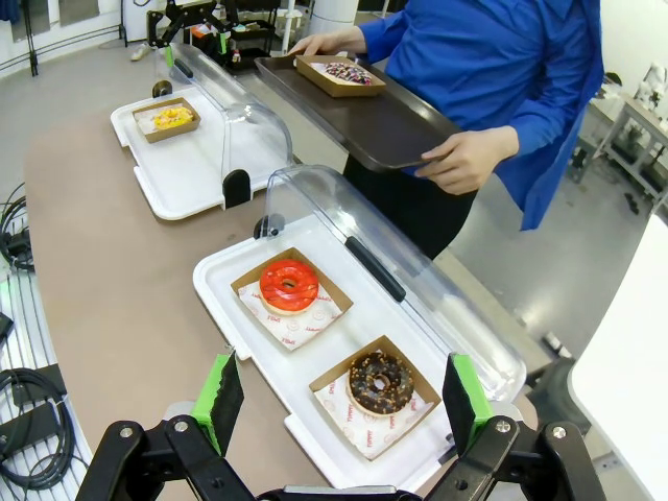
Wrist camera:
### Distance from camera: which is greater, the surface at (639, 398) or the surface at (86, 80)?
The surface at (86, 80)

### Where along the depth axis is the surface at (498, 200), counting from the camera? [centimetres] Round it. Write numbers in words.
Two hundred forty-eight centimetres

### Looking at this photo, what's the depth of the surface at (74, 29)? [centimetres] Round it. Write numbers in words.
Two hundred sixty-five centimetres

### Estimate the true distance between the surface at (55, 56) and the surface at (304, 288). [centimetres] Round it. Write numbers in words.
Four hundred twelve centimetres

### So which is further, the surface at (279, 373) or the surface at (55, 56)?
The surface at (55, 56)

### What's the 3D distance the surface at (86, 80) to the surface at (498, 200)? [centimetres] Round it. Write numbers in words.
Three hundred forty-three centimetres

